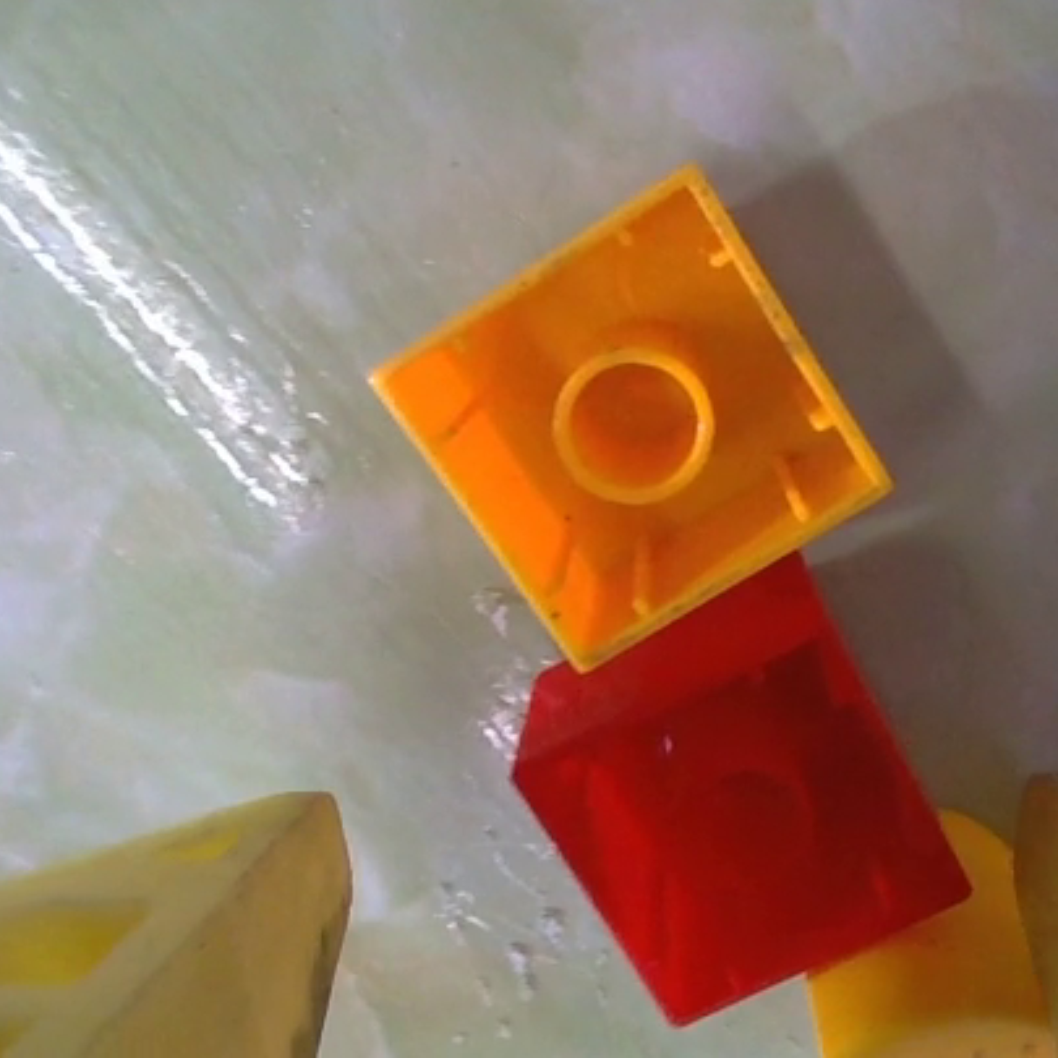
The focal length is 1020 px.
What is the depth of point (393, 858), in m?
0.119
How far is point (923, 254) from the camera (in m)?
0.103
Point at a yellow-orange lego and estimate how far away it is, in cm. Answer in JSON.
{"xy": [636, 424], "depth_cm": 9.2}
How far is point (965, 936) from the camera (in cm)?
10.0
